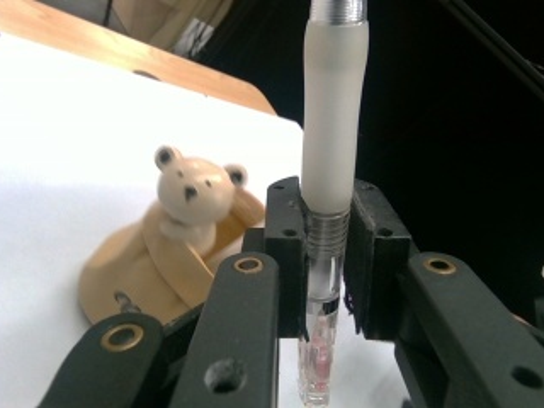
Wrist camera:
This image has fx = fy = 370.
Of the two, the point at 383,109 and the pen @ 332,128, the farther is the point at 383,109.
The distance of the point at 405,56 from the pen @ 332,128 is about 1.138 metres.
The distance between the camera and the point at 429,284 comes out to 0.067 metres.
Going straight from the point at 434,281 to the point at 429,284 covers 0.002 metres.
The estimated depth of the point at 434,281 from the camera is 0.068 metres.
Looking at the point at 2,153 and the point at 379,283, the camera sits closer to the point at 379,283.
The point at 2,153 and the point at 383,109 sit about 1.075 metres from each other.
